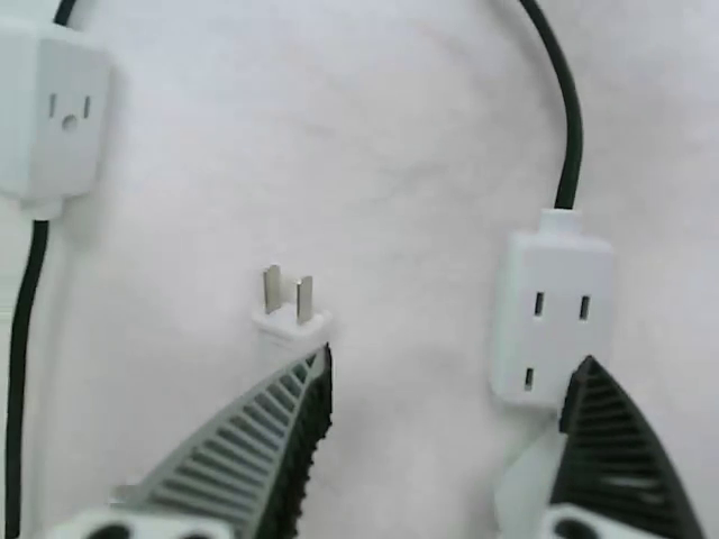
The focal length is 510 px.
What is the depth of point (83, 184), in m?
0.145
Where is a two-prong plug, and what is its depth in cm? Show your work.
Location: (293, 330)
Opposite edges: (259, 310), (329, 326)
Apparent size = sqrt((329 - 259)^2 + (326 - 310)^2) = 72 px
Real size: about 2.1 cm
Depth = focal length * real size / apparent size = 510 * 2.1 / 72 = 14.9 cm
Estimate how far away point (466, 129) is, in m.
0.132
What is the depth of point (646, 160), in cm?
13.0
